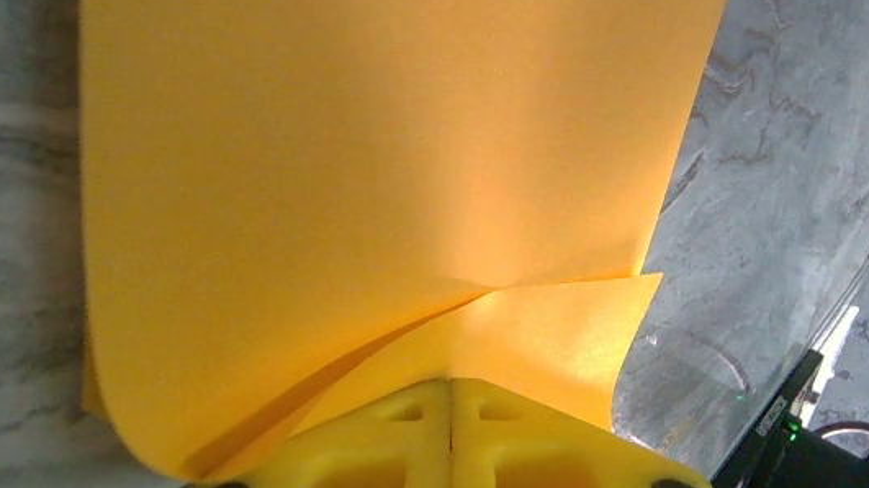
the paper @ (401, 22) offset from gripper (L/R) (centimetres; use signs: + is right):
-0.5
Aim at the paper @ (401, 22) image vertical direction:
up
